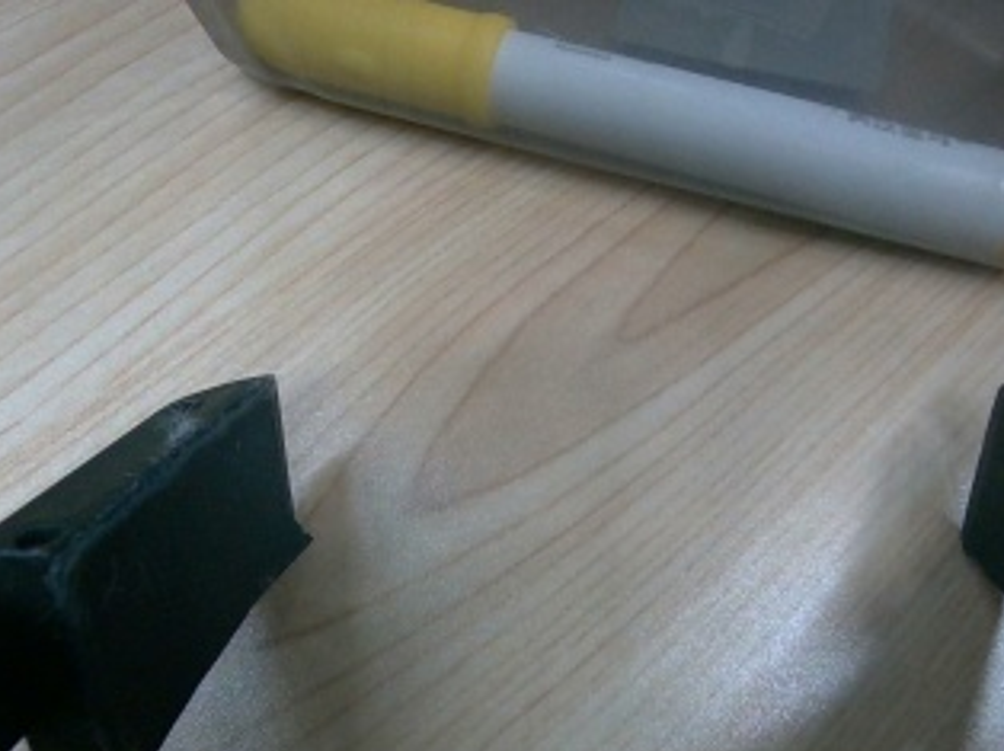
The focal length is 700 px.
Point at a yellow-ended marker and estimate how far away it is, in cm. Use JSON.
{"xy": [960, 199], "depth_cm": 10.5}
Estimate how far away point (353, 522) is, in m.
0.099
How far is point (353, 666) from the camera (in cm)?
9.2
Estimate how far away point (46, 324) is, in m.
0.111
